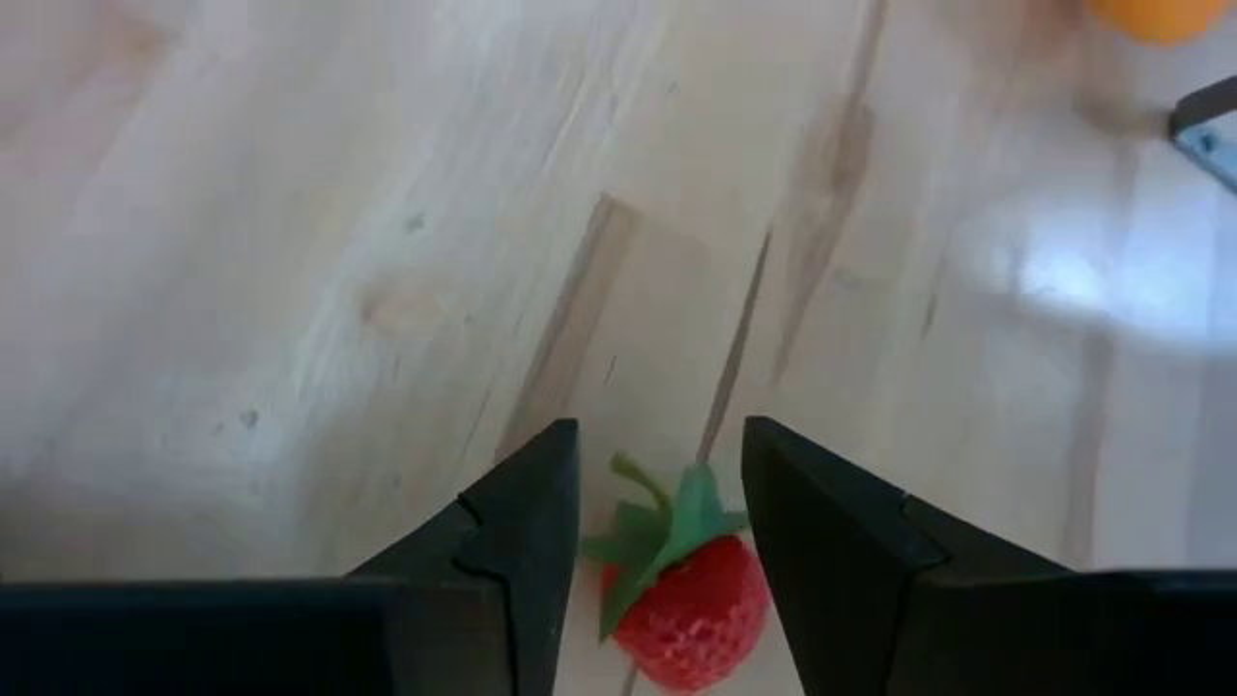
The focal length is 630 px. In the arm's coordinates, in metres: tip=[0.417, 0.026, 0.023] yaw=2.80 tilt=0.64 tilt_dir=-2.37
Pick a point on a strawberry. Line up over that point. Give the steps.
Strawberry: pixel (690, 598)
Where the gripper would land: (616, 456)
Offset right in the picture ≈ 0.007 m
Offset up in the picture ≈ -0.026 m
Picture right, in the arm's axes = (cos(yaw), sin(yaw)) = (cos(2.80), sin(2.80)) = (-0.942, 0.335)
Picture up, in the arm's axes = (-sin(yaw), cos(yaw)) = (-0.335, -0.942)
Move = offset right · picture right + offset up · picture up = 0.007 · (-0.942, 0.335) + (-0.026) · (-0.335, -0.942) = (0.002, 0.027) m
New position = tip + move = (0.417, 0.026) + (0.002, 0.027) = (0.419, 0.053) m
Length of the move = √(0.002² + 0.027²) = 0.027 m
Lined up before moving (within 0.02 m)? 0.027 ≥ 0.02, so no
